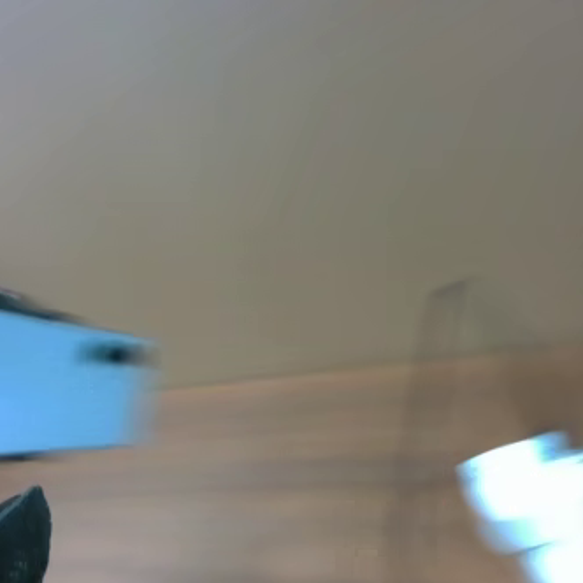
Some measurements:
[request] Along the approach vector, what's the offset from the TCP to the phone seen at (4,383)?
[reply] Around 16cm to go.
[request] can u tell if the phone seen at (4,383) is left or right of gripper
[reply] Going by the photo, left.
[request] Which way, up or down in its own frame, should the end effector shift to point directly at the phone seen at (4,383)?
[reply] The gripper should go down.
